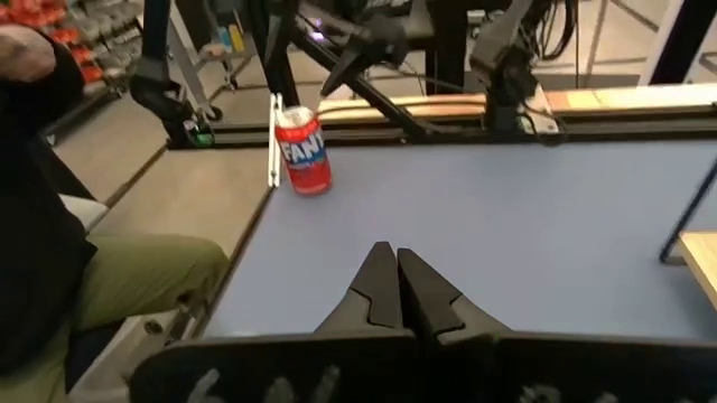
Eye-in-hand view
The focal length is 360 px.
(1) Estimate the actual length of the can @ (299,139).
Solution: That's around 13.0 cm.
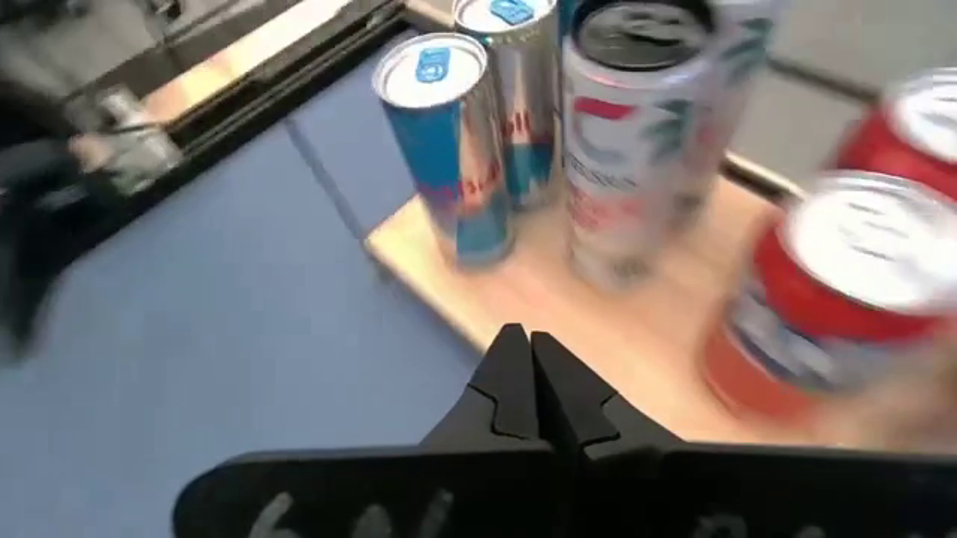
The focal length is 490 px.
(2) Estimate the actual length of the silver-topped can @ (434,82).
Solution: That's around 13.7 cm.
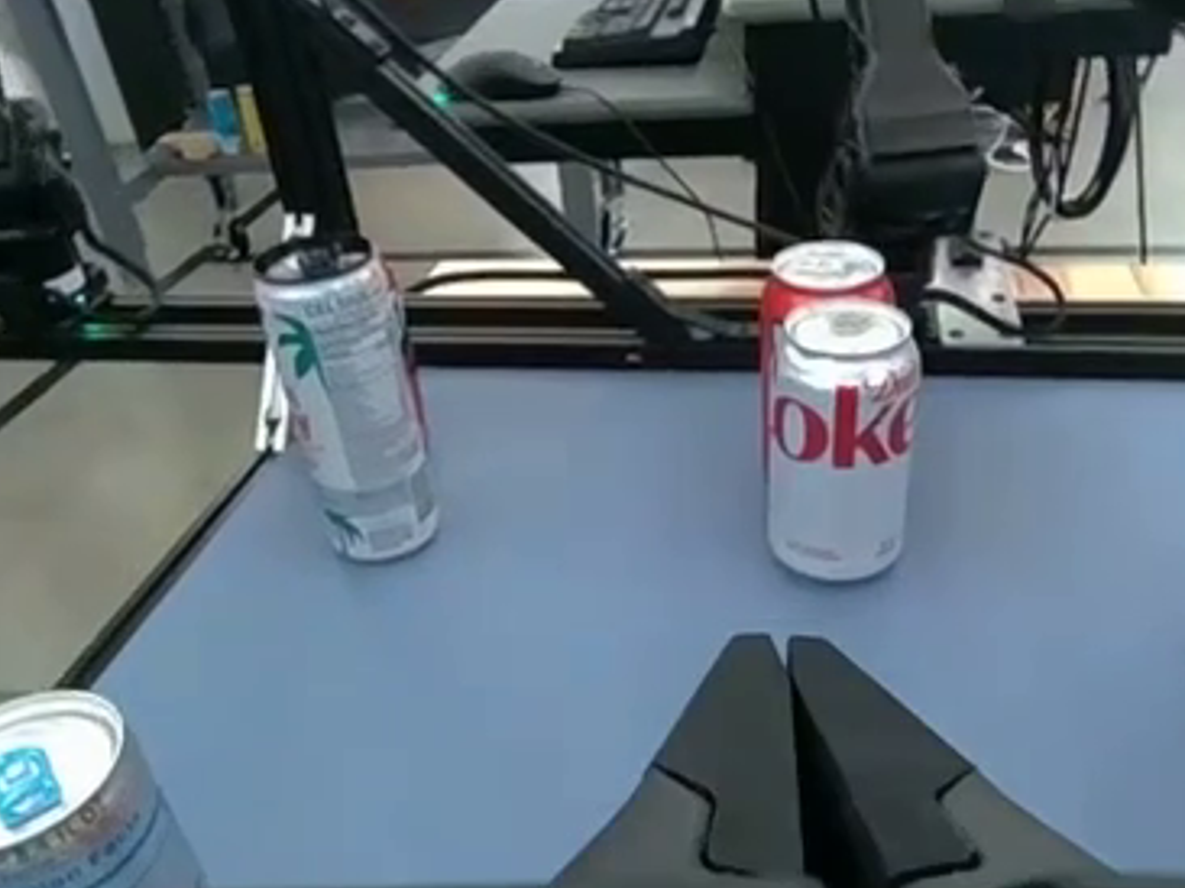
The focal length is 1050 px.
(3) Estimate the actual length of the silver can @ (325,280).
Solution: That's around 15.8 cm.
